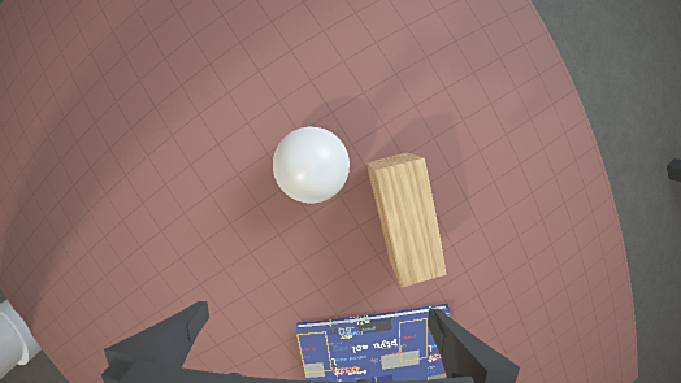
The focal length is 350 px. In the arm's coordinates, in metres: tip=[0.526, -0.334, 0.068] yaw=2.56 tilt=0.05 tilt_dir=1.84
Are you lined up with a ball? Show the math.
Ball: at (311, 165)
Where the gripper would land: (321, 229)
Error right in the image ≈ -0.005 m
Error up in the image ≈ 0.061 m
Image right, in the arm's axes = (cos(yaw), sin(yaw)) = (cos(2.56), sin(2.56)) = (-0.836, 0.549)
Image up, in the arm's axes = (-sin(yaw), cos(yaw)) = (-0.549, -0.836)
Move = error right × image right + error up × image up = -0.005 × (-0.836, 0.549) + 0.061 × (-0.549, -0.836) = (-0.029, -0.054) m
Goal = tip + move = (0.526, -0.334) + (-0.029, -0.054) = (0.497, -0.388) m
Length of the move = √((-0.029)² + (-0.054)²) = 0.061 m
Lined up (within 0.02 m)? 0.061 ≥ 0.02, so no
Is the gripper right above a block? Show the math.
Block: at (407, 217)
Where the gripper would land: (321, 229)
Error right in the image ≈ 0.060 m
Error up in the image ≈ 0.027 m
Image right, in the arm's axes = (cos(yaw), sin(yaw)) = (cos(2.56), sin(2.56)) = (-0.836, 0.549)
Image up, in the arm's axes = (-sin(yaw), cos(yaw)) = (-0.549, -0.836)
Move = error right × image right + error up × image up = 0.060 × (-0.836, 0.549) + 0.027 × (-0.549, -0.836) = (-0.065, 0.010) m
Goal = tip + move = (0.526, -0.334) + (-0.065, 0.010) = (0.461, -0.324) m
Length of the move = √((-0.065)² + 0.010²) = 0.066 m
Lined up (within 0.02 m)? 0.066 ≥ 0.02, so no
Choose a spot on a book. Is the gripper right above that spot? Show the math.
Book: at (372, 347)
Where the gripper would land: (321, 229)
Error right in the image ≈ 0.049 m
Error up in the image ≈ -0.114 m
Image right, in the arm's axes = (cos(yaw), sin(yaw)) = (cos(2.56), sin(2.56)) = (-0.836, 0.549)
Image up, in the arm's axes = (-sin(yaw), cos(yaw)) = (-0.549, -0.836)
Move = error right × image right + error up × image up = 0.049 × (-0.836, 0.549) + (-0.114) × (-0.549, -0.836) = (0.022, 0.122) m
Goal = tip + move = (0.526, -0.334) + (0.022, 0.122) = (0.548, -0.212) m
Length of the move = √(0.022² + 0.122²) = 0.124 m
Lined up (within 0.02 m)? 0.124 ≥ 0.02, so no
